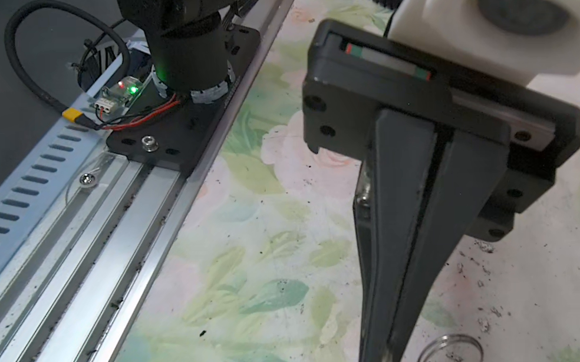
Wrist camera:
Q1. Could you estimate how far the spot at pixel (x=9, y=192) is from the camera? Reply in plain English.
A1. Estimated at 35.1 centimeters.

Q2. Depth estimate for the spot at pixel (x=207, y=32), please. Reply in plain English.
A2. The spot at pixel (x=207, y=32) sits about 36.7 centimeters away.

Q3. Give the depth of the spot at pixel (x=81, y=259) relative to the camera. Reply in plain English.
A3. Estimated at 31.6 centimeters.

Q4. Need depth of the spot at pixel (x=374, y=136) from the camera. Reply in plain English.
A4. The depth is 12.7 centimeters.

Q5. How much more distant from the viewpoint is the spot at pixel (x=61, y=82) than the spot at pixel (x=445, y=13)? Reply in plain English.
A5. The spot at pixel (x=61, y=82) is farther by 35.3 centimeters.

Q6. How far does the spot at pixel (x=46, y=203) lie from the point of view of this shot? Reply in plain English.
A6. Looks like 34.5 centimeters.

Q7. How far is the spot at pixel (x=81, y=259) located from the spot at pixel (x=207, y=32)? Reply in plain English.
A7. About 19.0 centimeters, straight-line.

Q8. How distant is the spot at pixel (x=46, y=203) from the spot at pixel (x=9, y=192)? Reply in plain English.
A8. Straight line: 2.8 centimeters.

